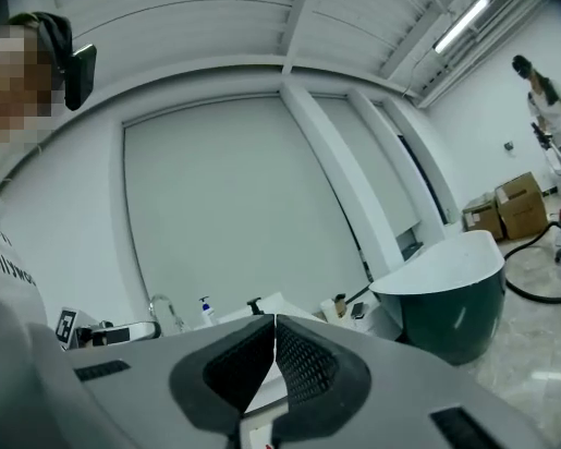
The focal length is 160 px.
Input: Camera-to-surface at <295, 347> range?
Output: 3.1 in
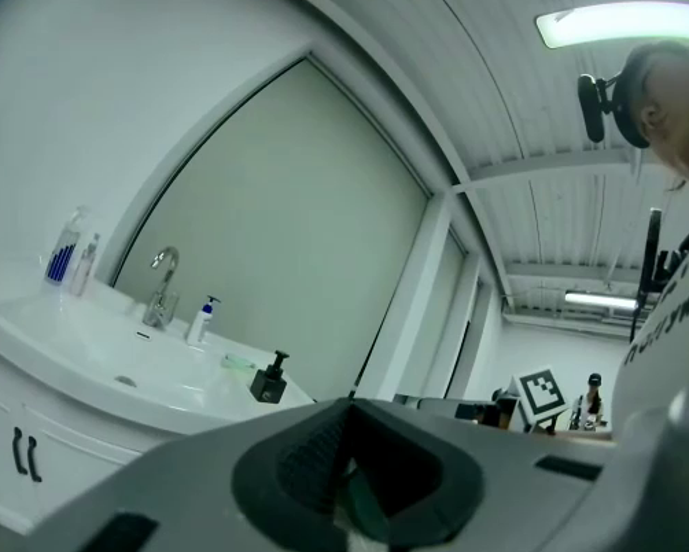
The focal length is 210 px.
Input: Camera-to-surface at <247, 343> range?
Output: 36.0 in
